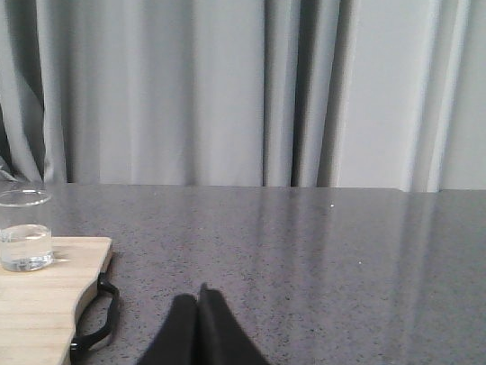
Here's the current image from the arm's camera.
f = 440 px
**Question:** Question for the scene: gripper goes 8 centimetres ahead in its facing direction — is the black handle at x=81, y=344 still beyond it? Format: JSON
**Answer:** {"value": true}

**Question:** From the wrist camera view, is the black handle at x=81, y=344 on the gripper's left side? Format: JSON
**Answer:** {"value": true}

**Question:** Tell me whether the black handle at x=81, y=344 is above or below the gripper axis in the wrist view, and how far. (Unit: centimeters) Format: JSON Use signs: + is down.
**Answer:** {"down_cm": 11.6}

